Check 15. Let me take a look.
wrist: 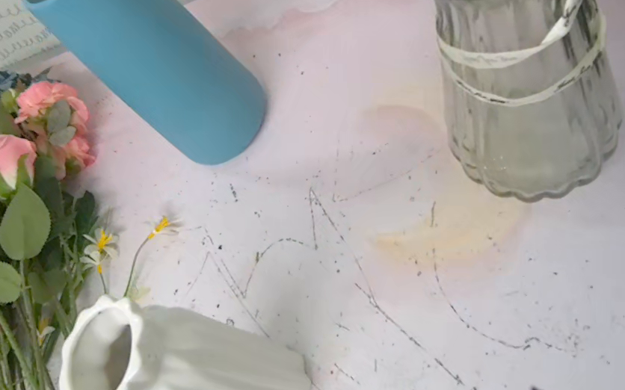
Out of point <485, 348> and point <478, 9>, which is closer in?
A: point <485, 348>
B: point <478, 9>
B
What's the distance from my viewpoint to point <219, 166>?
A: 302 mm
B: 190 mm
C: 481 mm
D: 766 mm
C
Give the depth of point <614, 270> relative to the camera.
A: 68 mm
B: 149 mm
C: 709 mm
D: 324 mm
D
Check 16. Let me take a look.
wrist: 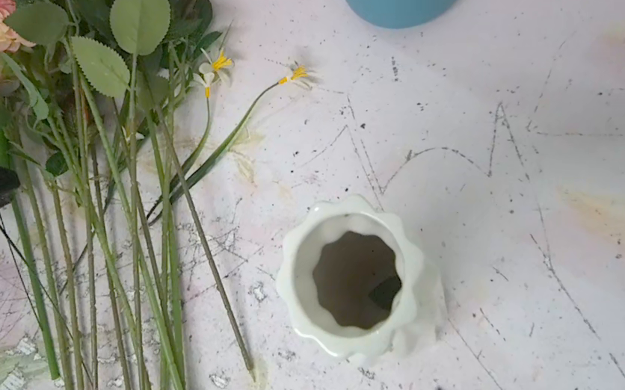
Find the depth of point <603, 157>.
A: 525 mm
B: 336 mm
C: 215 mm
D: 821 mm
B
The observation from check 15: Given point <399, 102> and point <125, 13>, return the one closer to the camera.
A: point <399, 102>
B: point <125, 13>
B
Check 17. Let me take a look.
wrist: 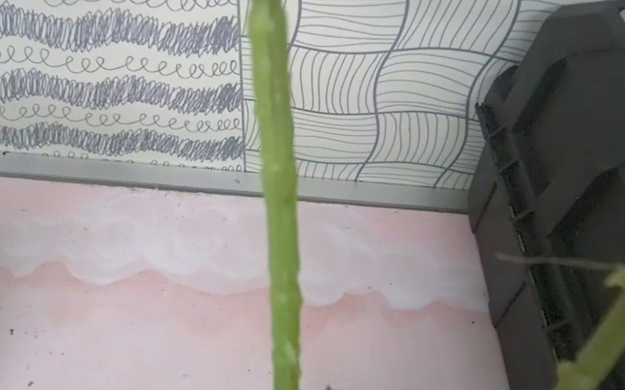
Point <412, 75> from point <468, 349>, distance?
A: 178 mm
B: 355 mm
A
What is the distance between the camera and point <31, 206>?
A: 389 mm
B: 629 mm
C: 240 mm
A
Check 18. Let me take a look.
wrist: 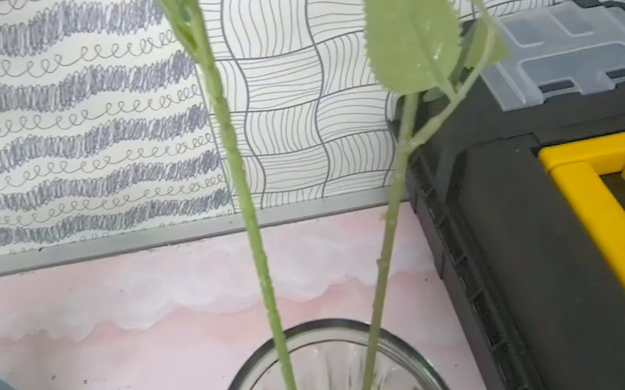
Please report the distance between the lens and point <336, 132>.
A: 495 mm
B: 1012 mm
A
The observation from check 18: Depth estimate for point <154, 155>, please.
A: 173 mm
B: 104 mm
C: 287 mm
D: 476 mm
D
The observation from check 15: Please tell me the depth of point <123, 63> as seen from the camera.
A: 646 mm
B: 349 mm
B
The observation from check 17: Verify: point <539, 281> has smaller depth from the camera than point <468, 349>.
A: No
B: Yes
B
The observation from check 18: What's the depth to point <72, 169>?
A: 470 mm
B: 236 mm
A
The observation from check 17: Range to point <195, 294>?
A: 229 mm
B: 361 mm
B
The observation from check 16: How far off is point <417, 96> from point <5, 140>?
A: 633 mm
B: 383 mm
B
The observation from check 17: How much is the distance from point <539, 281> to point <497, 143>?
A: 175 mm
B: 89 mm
B
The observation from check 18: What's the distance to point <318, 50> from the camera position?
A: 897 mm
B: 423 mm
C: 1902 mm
B
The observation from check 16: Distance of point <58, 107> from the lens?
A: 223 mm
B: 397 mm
B
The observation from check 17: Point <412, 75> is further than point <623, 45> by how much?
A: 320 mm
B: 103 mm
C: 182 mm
B
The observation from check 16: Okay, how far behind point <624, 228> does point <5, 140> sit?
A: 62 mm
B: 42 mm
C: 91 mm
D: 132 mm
D
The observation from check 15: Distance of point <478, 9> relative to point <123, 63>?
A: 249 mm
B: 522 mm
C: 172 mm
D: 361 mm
A
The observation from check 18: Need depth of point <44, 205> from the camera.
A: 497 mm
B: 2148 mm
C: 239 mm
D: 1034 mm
A
